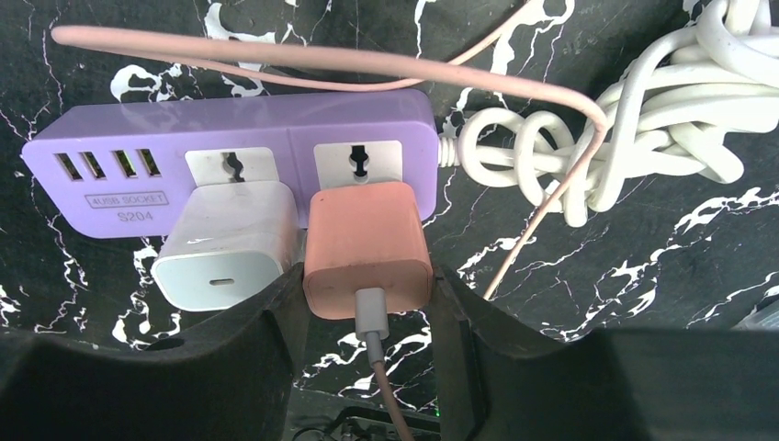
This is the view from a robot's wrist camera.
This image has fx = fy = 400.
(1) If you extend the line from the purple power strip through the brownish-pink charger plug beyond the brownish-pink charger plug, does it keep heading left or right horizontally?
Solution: Right
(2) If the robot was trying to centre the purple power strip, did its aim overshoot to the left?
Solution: No
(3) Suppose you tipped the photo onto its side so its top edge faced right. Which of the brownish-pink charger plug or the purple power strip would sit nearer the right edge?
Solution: The purple power strip
